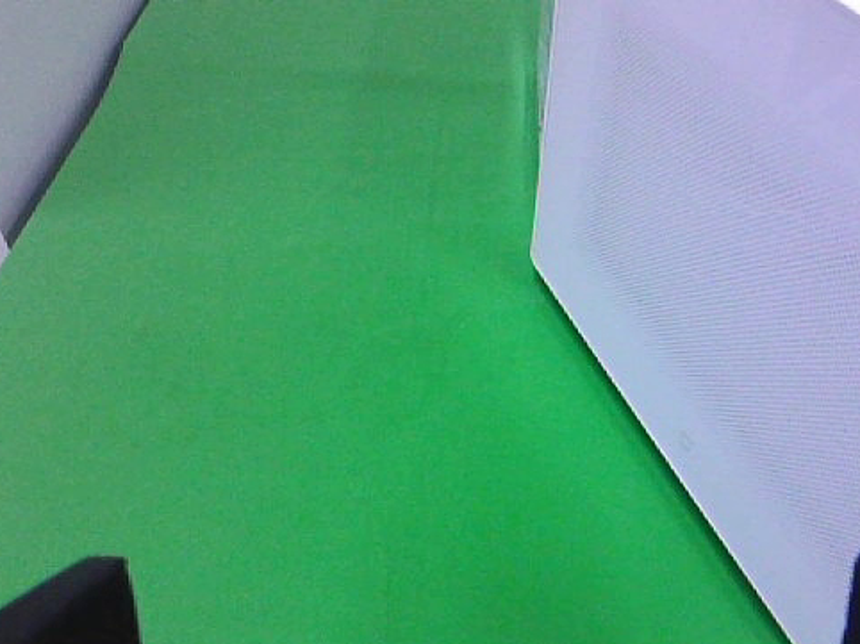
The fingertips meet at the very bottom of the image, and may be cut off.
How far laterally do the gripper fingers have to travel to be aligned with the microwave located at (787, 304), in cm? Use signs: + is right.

+10.7

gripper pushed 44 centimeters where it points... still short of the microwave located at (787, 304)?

no

